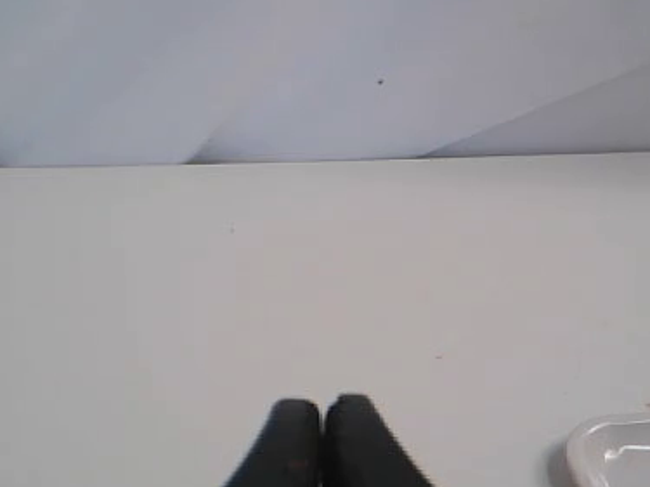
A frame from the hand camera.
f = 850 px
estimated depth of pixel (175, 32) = 24.5 in
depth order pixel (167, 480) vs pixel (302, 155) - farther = Pixel (302, 155)
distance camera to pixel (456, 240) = 22.8 in
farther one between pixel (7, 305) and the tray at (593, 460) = Pixel (7, 305)
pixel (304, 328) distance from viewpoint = 19.3 in
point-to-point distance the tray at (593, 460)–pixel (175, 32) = 16.3 in
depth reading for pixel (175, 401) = 17.1 in
